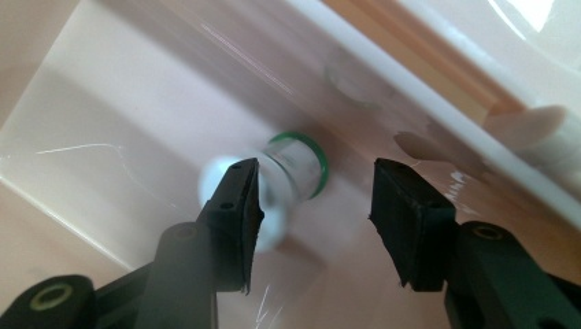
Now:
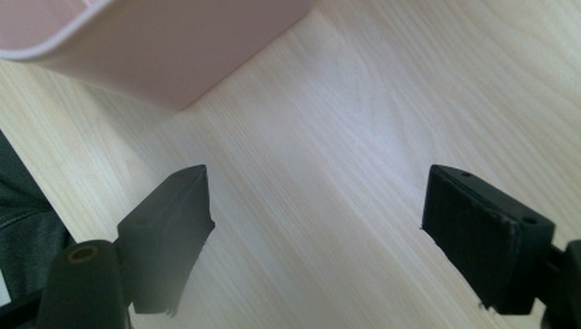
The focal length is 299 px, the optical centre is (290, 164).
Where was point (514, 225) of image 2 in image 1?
on the gripper
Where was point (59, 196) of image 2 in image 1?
out of view
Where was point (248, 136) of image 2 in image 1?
out of view
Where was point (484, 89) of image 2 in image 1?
out of view
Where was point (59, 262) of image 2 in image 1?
on the gripper
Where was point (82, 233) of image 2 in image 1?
out of view
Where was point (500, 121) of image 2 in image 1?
out of view
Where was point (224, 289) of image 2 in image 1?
out of view
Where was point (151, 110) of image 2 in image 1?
out of view
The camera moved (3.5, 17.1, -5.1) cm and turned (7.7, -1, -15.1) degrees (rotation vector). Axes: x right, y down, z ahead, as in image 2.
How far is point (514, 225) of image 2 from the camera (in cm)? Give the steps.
Match in image 1: it moves with the camera, so can't triangulate
Estimated depth ≈ 6.3 cm
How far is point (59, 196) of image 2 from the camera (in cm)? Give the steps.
Match in image 1: out of view, so can't triangulate
Estimated depth ≈ 23.1 cm
